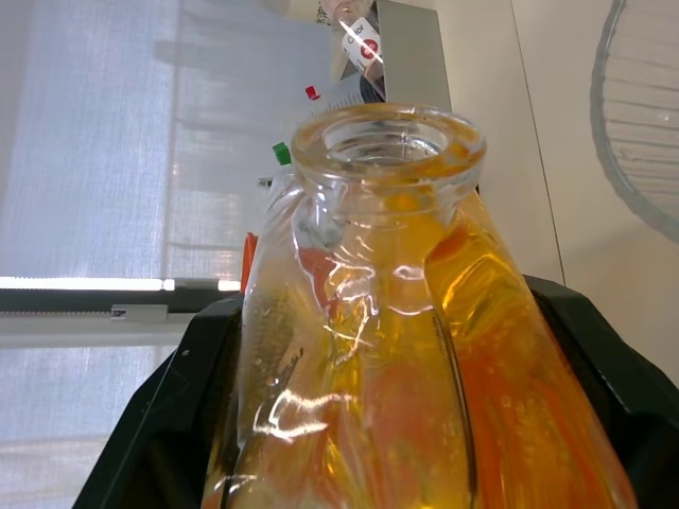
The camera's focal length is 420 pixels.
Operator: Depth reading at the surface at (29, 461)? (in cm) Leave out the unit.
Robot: 54.3
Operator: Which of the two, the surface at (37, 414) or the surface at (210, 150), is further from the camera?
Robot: surface at (210, 150)
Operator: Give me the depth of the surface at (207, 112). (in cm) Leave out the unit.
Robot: 68.7
